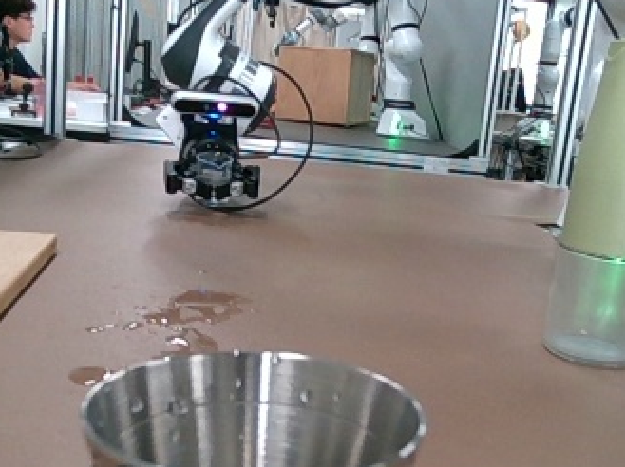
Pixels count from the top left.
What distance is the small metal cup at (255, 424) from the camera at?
131 mm or so.
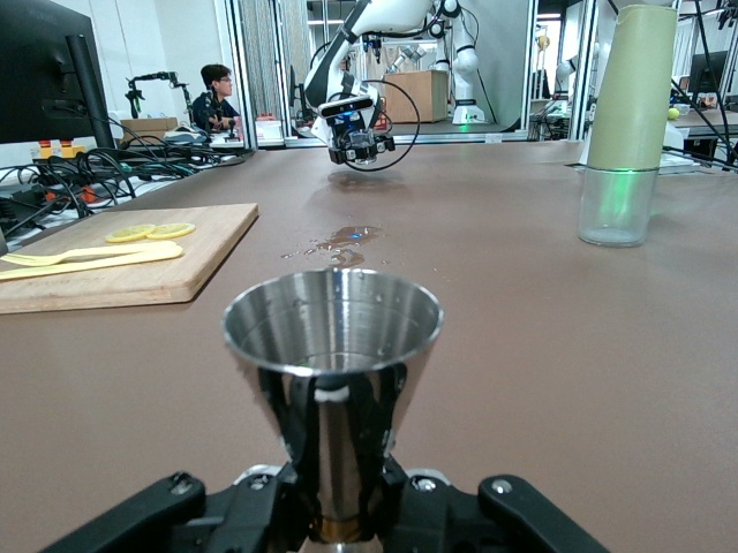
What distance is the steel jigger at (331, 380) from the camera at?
84 mm or so.
